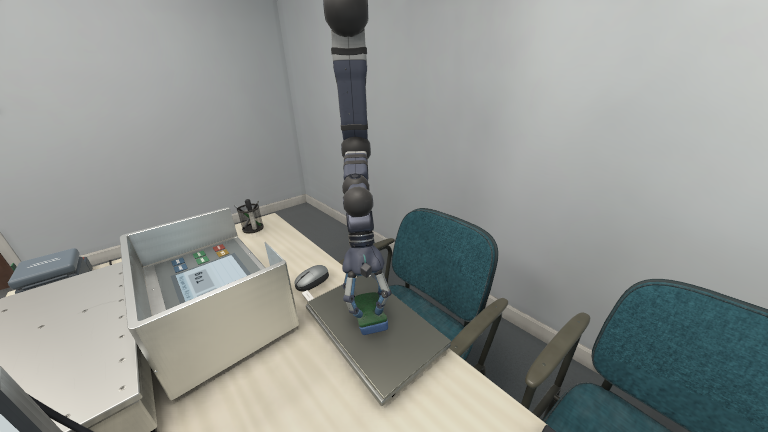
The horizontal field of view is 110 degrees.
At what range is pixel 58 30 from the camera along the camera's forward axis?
1731mm

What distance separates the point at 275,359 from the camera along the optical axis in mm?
587

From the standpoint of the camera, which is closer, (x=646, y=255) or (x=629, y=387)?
(x=629, y=387)

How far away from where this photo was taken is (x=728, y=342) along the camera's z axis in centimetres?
58.1

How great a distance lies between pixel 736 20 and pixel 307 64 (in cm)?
244.6

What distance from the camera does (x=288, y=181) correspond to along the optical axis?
3.06 meters

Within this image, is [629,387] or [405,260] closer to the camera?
[629,387]

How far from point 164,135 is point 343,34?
7.645 ft

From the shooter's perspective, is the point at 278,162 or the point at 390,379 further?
the point at 278,162

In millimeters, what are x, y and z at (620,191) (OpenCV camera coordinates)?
(895, -93, 1033)

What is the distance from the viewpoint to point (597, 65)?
975 millimetres

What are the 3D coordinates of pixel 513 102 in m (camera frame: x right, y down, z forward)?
(0.579, -0.508, 1.222)

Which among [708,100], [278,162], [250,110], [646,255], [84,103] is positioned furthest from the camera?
[278,162]

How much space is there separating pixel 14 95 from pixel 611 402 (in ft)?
10.89

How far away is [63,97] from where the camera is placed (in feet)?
6.00

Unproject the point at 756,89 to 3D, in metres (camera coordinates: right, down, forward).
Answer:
(1.019, -0.346, 0.747)

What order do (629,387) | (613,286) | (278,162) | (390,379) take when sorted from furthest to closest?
1. (278,162)
2. (613,286)
3. (629,387)
4. (390,379)

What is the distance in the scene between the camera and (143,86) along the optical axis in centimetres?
206.3

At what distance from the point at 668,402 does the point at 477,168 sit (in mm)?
1079

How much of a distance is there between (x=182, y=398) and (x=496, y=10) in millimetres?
1627

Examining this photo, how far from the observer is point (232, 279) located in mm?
691

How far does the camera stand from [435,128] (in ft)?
5.18

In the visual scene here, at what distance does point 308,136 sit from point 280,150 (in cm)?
36.9
